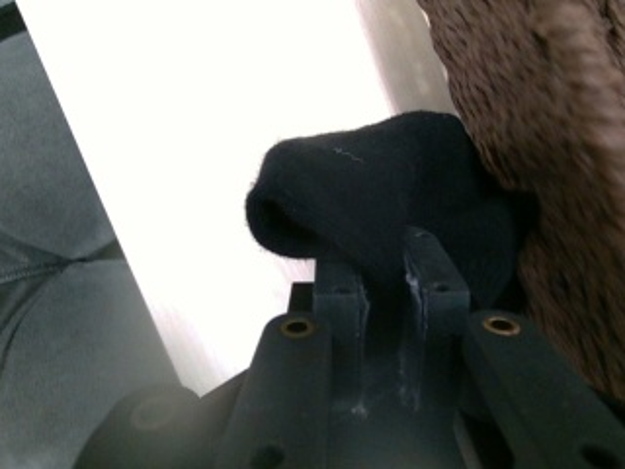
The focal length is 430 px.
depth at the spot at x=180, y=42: 21.7 centimetres
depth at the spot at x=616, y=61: 17.4 centimetres
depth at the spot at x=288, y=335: 7.1 centimetres
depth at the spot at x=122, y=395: 34.0 centimetres
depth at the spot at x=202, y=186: 22.4 centimetres
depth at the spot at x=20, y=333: 35.8 centimetres
